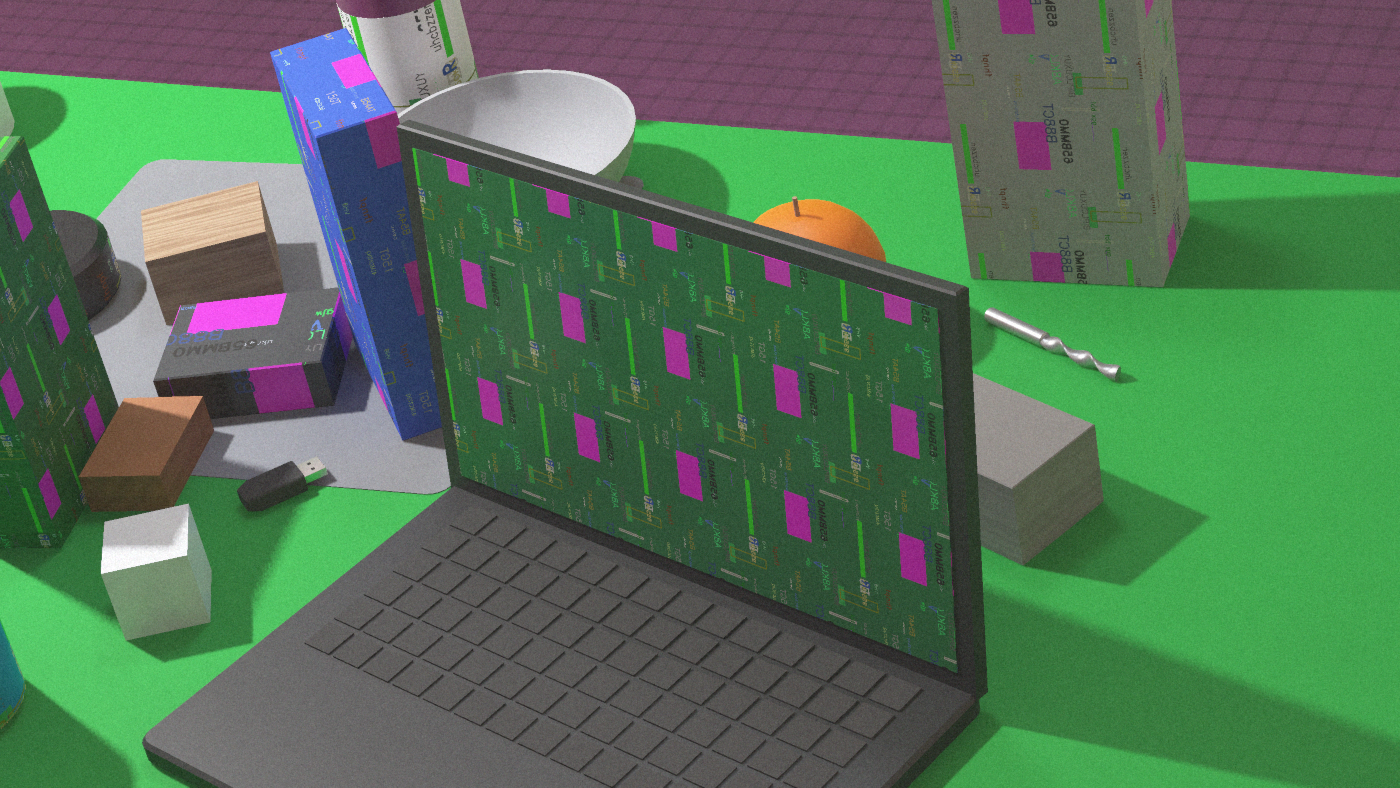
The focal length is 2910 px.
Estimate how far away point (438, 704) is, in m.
1.250
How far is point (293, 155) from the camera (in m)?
1.697
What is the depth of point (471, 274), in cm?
130.0
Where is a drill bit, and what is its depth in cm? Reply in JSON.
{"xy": [1049, 342], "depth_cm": 140.4}
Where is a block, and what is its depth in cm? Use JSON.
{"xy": [211, 249], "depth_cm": 154.6}
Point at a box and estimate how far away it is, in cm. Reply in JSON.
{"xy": [363, 216], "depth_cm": 136.7}
